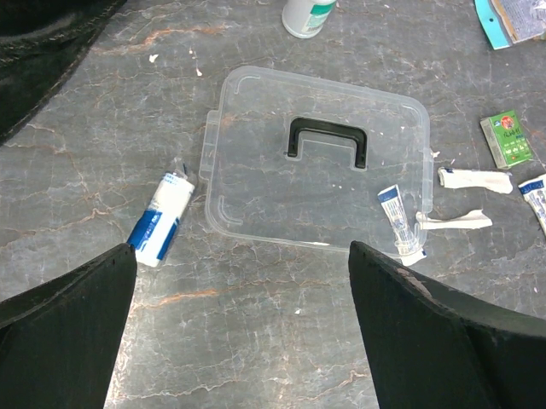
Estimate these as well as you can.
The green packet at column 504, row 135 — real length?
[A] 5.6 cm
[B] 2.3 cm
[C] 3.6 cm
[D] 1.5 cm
A
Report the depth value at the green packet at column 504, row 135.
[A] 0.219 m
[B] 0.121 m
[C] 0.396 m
C
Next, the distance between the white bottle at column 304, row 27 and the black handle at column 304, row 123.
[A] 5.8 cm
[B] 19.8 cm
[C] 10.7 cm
C
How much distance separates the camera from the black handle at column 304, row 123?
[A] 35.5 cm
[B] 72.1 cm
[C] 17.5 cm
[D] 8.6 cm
A
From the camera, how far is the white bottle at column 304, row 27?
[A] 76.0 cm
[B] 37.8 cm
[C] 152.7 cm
B
